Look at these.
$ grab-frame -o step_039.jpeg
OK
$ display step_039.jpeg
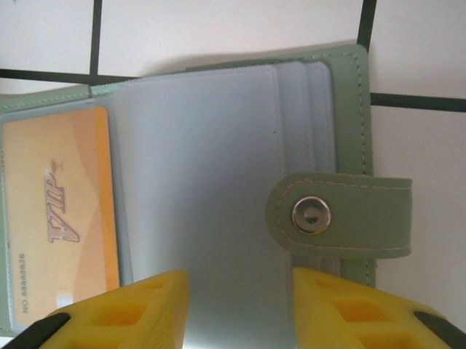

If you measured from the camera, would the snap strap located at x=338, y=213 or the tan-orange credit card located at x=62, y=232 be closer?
The snap strap.

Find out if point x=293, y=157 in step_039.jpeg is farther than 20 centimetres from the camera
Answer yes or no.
No.

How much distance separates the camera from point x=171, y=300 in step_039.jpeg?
~7.3 centimetres.

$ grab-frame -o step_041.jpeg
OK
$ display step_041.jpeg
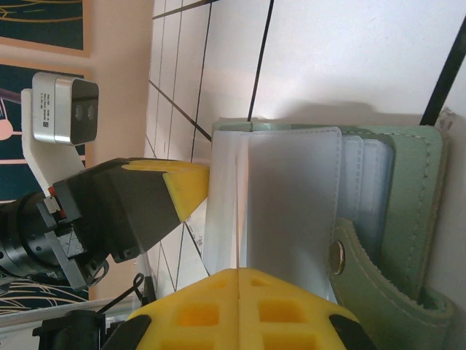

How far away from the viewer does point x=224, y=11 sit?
~19.9 centimetres.

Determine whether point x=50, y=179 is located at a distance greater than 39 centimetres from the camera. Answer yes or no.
No.

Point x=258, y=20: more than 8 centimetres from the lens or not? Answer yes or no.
Yes.

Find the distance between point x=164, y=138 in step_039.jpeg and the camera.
~9.7 centimetres.

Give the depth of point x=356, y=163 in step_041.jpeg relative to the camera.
~8.7 centimetres.

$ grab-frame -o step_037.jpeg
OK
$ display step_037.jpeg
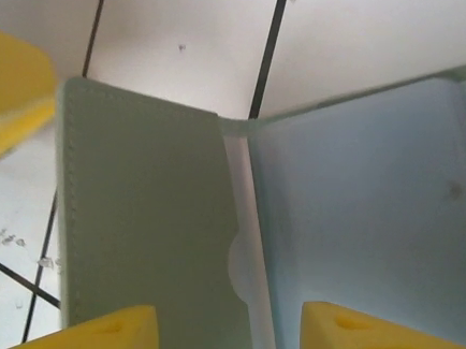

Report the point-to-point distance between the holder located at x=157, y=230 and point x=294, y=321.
~6.2 centimetres.

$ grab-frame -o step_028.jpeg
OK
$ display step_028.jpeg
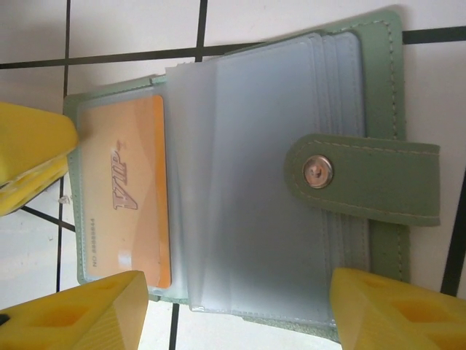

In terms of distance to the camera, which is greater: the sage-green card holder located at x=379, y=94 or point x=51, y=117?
Point x=51, y=117.

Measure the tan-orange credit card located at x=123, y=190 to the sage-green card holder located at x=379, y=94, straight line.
~11.3 centimetres.

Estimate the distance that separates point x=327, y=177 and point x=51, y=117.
~12.0 centimetres.

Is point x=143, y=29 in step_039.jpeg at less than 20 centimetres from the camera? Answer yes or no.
Yes.

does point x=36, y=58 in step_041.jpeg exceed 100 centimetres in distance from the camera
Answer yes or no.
No.

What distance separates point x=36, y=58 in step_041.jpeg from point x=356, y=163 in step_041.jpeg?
~58.5 centimetres.

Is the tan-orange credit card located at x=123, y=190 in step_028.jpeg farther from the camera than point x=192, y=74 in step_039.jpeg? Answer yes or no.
Yes.

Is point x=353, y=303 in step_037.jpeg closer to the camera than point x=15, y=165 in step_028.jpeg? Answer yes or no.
No.

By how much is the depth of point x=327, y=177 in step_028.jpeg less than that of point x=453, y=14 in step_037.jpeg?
4.6 centimetres.

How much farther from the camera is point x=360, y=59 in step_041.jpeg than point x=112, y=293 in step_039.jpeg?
2.1 centimetres.

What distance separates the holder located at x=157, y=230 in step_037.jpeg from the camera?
~11.0 centimetres.

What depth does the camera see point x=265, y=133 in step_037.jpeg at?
~15.8 centimetres.

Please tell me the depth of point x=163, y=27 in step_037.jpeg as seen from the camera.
~18.7 centimetres.

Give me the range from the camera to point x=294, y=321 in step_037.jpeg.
~14.3 centimetres.

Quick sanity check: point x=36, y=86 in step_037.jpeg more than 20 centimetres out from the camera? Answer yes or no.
No.

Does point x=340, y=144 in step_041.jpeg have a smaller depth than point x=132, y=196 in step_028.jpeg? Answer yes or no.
Yes.

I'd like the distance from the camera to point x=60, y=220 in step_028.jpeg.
~18.4 centimetres.

